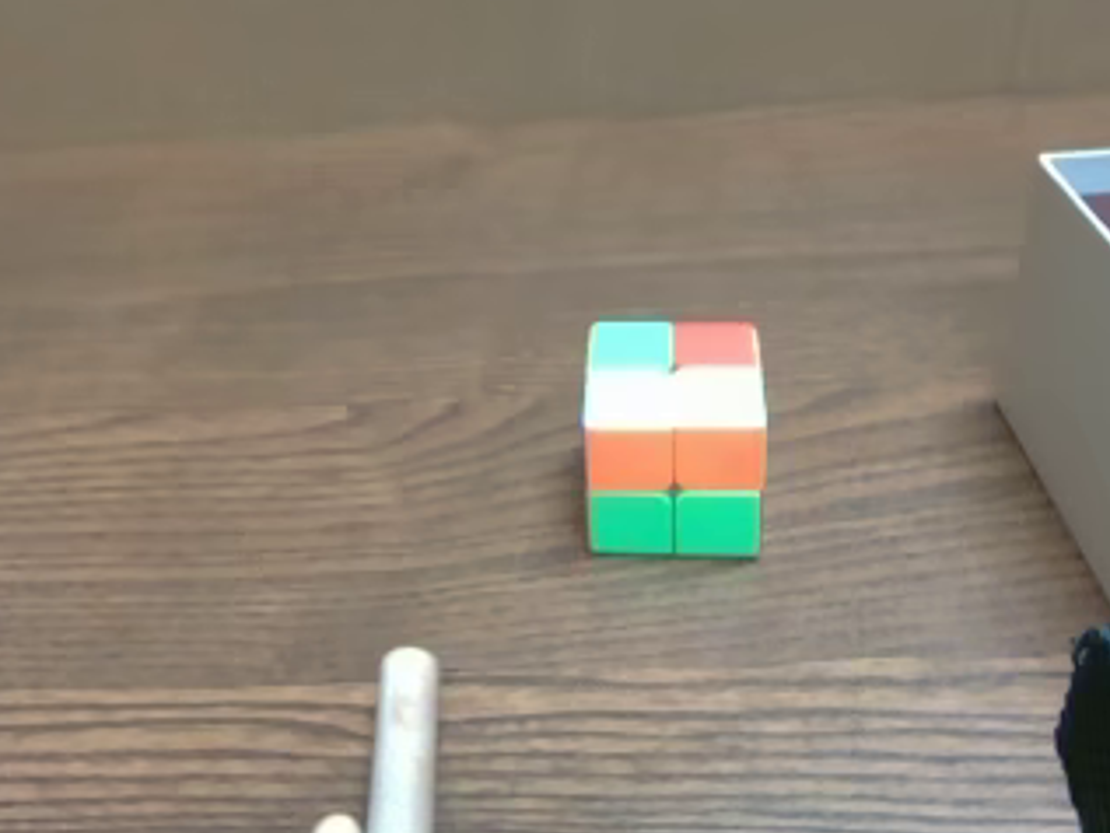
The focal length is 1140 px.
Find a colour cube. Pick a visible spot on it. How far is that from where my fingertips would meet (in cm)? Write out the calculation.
Where the fingertips would meet: pixel (509, 664), depth ≈ 9.5 cm
Colour cube: pixel (674, 376), depth ≈ 32.1 cm
Ahead = object depth − fingertip depth = 32.1 − 9.5 = 22.6 cm
Right of the fingertips ≈ 4.4 cm
Down from the fingertips ≈ -0.2 cm
Total distance = √(ahead² + right² + down²) = √(22.6² + 4.4² + (-0.2)²) = 23.0 cm
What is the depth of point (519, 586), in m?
0.325
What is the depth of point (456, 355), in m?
0.428
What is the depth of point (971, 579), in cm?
31.5
